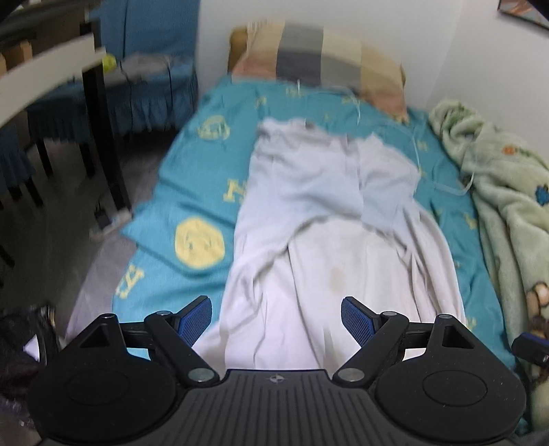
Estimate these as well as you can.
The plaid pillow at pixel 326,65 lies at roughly 81.2 cm from the camera.
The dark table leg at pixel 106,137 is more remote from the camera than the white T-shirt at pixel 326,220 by 22.8 cm.
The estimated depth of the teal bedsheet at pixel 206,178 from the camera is 40.3 cm.
